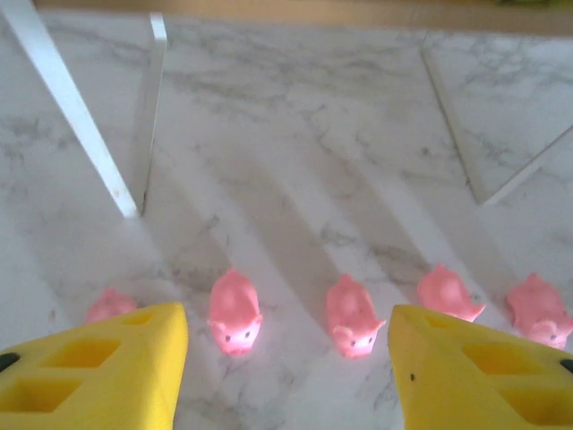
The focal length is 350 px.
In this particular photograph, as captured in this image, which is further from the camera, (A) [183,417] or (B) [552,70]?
(B) [552,70]

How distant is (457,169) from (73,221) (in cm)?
31.4

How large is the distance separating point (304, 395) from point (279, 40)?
1.097 feet

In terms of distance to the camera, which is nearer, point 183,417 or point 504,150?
point 183,417

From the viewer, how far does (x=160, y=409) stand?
78mm

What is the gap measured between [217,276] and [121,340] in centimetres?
17.3

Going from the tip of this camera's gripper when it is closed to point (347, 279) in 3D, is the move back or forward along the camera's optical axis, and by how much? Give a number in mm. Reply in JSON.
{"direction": "forward", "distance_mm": 132}

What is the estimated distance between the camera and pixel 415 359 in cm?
7.7

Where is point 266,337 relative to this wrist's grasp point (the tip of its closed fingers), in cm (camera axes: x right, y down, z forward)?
(-1.3, 5.0, 13.1)

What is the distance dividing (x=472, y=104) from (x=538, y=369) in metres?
0.357

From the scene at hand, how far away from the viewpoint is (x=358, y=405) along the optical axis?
212mm

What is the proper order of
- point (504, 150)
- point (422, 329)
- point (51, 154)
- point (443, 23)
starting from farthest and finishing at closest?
point (504, 150) → point (51, 154) → point (443, 23) → point (422, 329)

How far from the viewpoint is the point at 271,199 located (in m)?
0.276

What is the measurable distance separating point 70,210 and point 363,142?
24.3 centimetres

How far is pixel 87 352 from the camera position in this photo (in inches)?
2.83

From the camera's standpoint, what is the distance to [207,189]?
0.274m

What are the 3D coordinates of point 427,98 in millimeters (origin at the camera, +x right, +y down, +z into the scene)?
(144, -116, 352)

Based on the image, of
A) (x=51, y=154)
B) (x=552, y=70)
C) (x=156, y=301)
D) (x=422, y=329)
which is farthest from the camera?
(x=552, y=70)

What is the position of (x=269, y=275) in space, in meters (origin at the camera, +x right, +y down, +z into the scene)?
(-0.011, 0.043, 0.246)

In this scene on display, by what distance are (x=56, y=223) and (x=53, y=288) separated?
49 millimetres

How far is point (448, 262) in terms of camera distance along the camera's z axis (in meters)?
0.266

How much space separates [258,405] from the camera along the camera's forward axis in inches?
8.14

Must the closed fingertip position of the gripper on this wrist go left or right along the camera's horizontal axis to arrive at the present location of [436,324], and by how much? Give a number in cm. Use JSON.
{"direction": "right", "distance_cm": 3.3}

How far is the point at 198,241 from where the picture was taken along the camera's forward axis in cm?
25.3

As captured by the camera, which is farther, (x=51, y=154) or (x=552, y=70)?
(x=552, y=70)

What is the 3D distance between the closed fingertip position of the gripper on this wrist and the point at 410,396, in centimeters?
3.4

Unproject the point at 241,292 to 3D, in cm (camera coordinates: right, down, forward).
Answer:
(-2.7, 4.8, 21.3)
